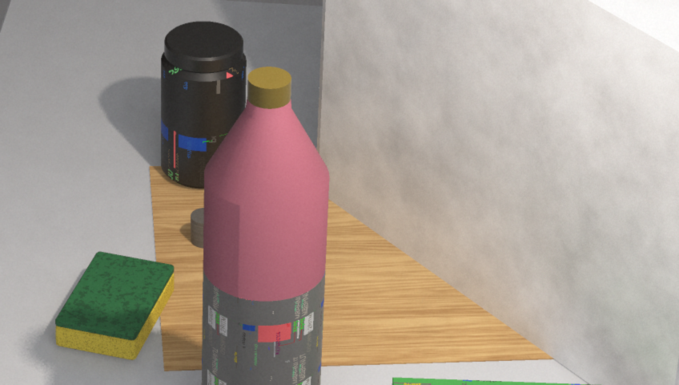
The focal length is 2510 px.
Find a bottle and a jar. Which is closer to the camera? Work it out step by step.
Bottle: at (264, 245), depth ≈ 174.1 cm
Jar: at (198, 96), depth ≈ 210.9 cm
Comparison: 174.1 < 210.9
Closer to the camera: bottle
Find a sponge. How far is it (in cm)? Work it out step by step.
Location: (114, 305)
Edge pixels: (69, 296), (160, 313)
Size in the image = √((160 − 69)² + (313 − 296)²) = 93 px
Real size ≈ 7.3 cm
Distance from the camera = focal length × real size ÷ size in the image = 2510 × 7.3 ÷ 93 = 197.0 cm
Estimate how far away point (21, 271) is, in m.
2.054
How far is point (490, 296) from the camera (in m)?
2.021
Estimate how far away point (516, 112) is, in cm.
191.7
